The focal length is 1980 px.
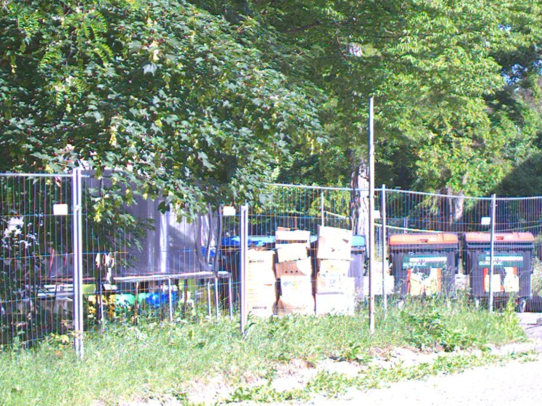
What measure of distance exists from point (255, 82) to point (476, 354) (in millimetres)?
6263

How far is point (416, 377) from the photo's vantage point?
20278 mm

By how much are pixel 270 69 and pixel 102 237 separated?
2.68 m

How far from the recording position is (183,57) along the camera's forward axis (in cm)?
1787

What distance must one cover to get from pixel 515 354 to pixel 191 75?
8050mm

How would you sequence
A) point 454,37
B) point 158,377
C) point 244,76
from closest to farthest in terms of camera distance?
point 158,377, point 244,76, point 454,37

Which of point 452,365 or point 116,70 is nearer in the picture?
point 116,70

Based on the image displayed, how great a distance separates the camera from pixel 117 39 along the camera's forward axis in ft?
62.1

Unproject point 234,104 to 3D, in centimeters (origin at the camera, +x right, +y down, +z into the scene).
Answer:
(-34, -92, 1863)

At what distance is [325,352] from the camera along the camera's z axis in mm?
20558

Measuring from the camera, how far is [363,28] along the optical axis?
120 ft

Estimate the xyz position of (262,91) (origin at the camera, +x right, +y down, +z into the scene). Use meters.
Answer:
(-0.08, -1.04, 18.50)

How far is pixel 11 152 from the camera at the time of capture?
748 inches

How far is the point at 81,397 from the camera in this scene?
51.7ft

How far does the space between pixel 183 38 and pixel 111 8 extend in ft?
2.33

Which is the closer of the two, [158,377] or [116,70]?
[158,377]

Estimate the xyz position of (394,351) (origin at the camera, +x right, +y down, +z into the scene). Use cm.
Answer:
(140, 168, 2244)

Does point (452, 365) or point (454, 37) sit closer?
point (452, 365)

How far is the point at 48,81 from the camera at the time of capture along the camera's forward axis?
2223 cm

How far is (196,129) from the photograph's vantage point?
719 inches

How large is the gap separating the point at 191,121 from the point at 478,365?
17.0 ft

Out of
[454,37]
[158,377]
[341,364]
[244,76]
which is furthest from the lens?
[454,37]

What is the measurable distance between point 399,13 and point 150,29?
1862 centimetres
